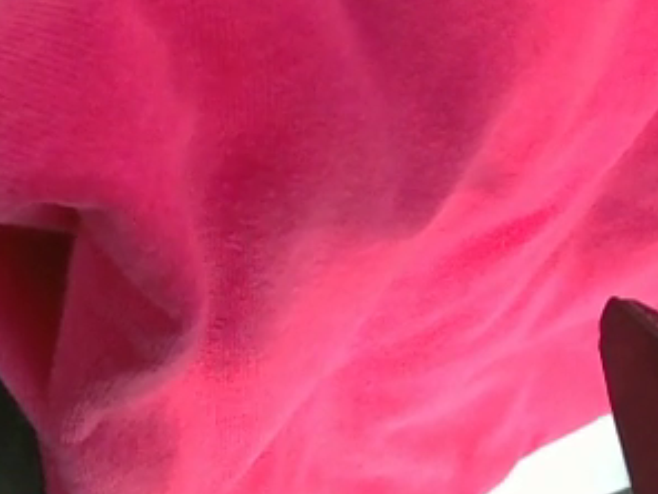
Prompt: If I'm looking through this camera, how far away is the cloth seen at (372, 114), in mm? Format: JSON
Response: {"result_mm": 103}

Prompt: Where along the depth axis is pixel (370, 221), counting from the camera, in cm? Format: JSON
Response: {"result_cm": 11.3}

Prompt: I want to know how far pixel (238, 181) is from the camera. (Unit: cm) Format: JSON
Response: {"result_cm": 9.8}

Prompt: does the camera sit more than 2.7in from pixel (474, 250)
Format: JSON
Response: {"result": true}

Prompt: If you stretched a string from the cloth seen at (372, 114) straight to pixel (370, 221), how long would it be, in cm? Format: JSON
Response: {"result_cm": 1.6}

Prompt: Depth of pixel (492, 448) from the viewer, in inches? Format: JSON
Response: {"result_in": 9.5}

